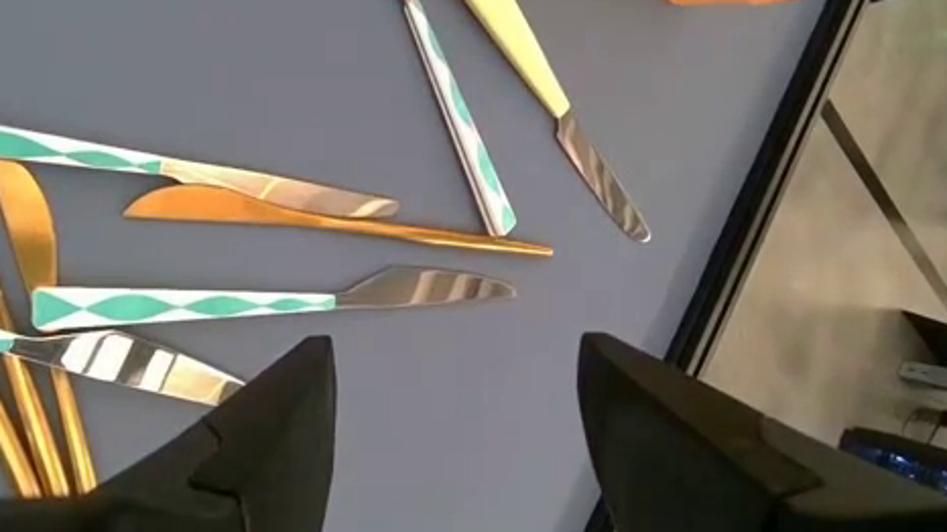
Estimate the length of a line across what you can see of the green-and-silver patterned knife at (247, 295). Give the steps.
Actual span ≈ 21.1 cm
Opposite edges: (32, 310), (495, 279)
Span in pixels = √((495 − 32)² + (310 − 279)²) = 464 px
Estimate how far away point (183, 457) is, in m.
0.068
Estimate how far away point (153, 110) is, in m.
0.249
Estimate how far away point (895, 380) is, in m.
2.538
